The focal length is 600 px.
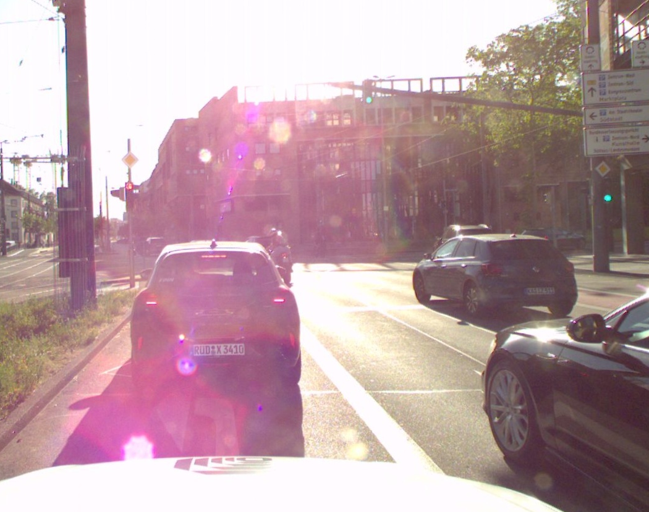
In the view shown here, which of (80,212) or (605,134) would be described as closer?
(80,212)

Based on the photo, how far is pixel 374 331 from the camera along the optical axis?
376 inches

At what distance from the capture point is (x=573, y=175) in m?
59.5

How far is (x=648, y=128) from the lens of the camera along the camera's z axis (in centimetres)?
2238

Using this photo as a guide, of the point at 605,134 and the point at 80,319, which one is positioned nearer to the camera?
the point at 80,319

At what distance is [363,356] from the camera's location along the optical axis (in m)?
7.64

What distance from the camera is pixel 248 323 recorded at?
5.66 m

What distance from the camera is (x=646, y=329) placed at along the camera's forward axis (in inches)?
128

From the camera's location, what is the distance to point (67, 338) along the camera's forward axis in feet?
26.4

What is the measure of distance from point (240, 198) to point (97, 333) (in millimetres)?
68290

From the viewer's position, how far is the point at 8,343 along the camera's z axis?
7.42 metres

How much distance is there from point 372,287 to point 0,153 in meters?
17.4

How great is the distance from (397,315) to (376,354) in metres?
3.61

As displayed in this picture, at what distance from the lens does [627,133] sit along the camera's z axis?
881 inches

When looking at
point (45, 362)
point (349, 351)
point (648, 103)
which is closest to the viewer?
point (45, 362)

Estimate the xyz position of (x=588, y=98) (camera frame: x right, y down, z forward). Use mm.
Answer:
(8691, -5374, 22361)

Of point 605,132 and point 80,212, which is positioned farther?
point 605,132

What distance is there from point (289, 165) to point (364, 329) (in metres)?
66.5

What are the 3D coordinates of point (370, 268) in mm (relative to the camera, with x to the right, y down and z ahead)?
(1626, 510, 25906)

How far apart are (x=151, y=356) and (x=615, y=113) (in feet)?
68.9

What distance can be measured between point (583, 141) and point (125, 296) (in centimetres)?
1698

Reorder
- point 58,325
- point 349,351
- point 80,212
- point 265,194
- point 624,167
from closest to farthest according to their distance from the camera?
point 349,351, point 58,325, point 80,212, point 624,167, point 265,194

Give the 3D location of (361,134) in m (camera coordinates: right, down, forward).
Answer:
(3.82, -14.97, 75.88)
